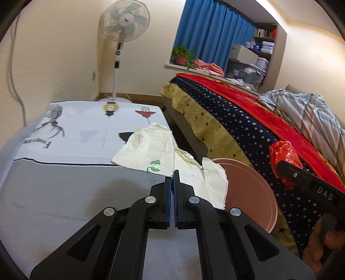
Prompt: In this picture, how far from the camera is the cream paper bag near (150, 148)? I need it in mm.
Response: 145 millimeters.

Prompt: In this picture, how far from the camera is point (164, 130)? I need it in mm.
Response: 174 millimeters.

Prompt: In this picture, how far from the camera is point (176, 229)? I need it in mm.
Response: 173 millimeters.

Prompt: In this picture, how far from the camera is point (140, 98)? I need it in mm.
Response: 1509 millimeters.

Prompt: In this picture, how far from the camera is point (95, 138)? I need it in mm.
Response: 309 millimeters.

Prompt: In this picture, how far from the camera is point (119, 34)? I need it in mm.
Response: 813 millimeters.

